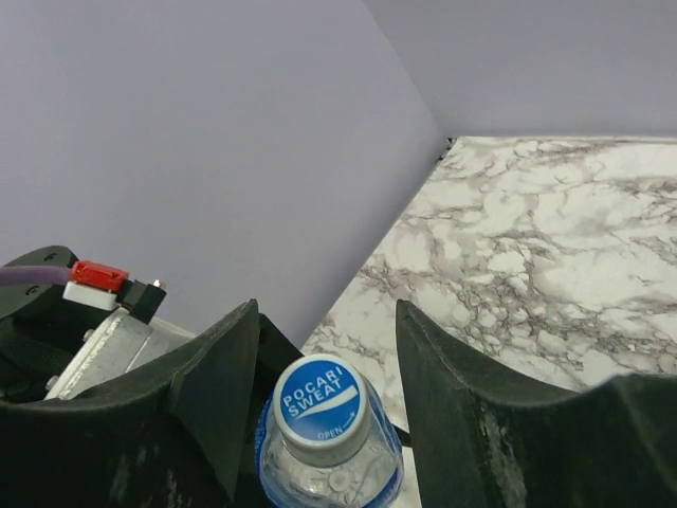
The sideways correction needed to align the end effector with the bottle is 0.1 cm to the right.
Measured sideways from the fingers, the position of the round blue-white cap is 0.2 cm to the left.
